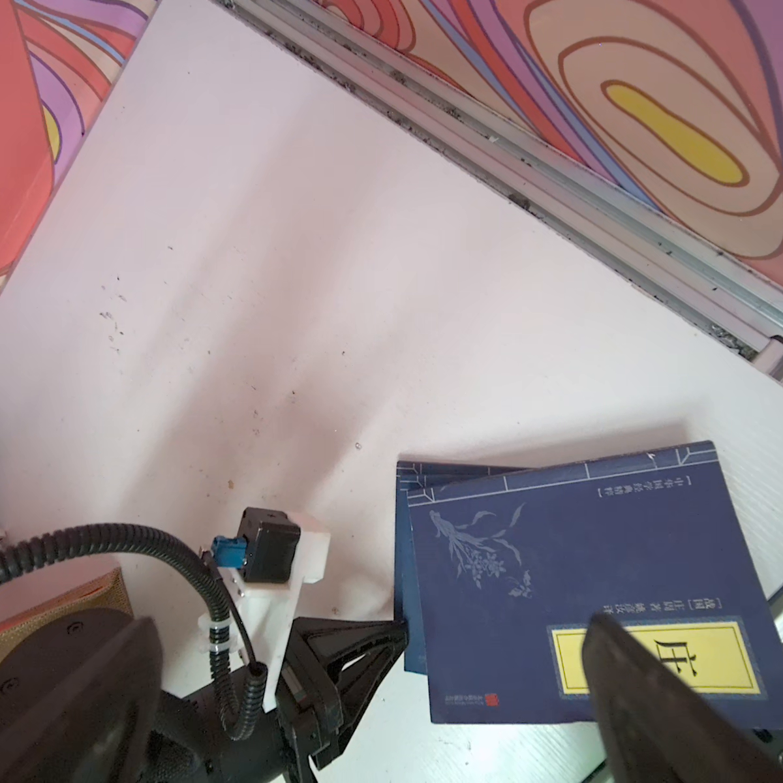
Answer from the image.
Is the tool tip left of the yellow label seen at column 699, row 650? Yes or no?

yes

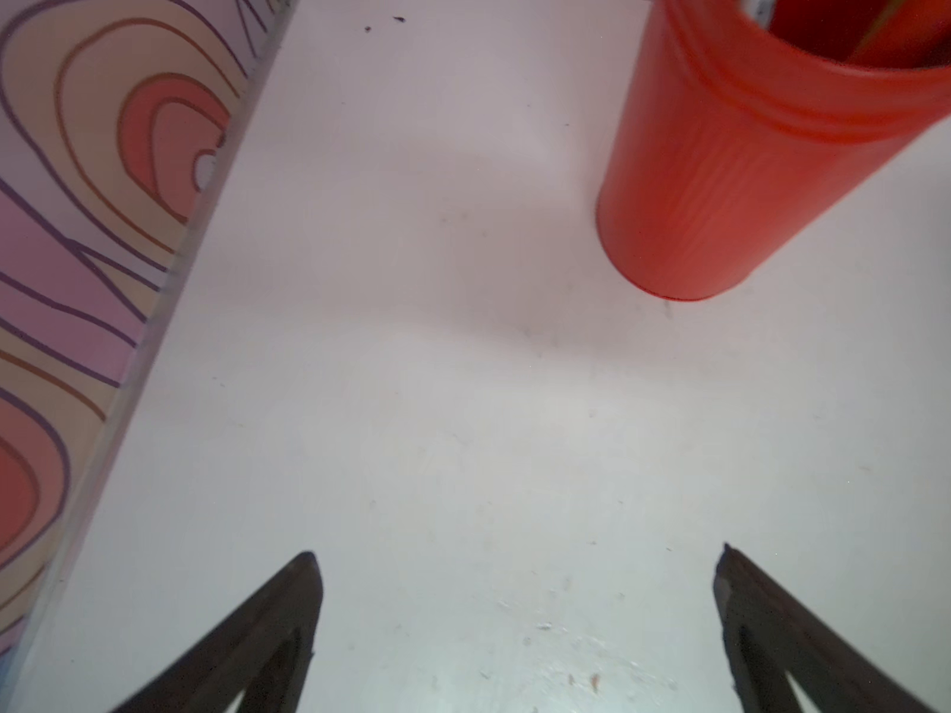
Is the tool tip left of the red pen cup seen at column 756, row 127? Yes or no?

yes

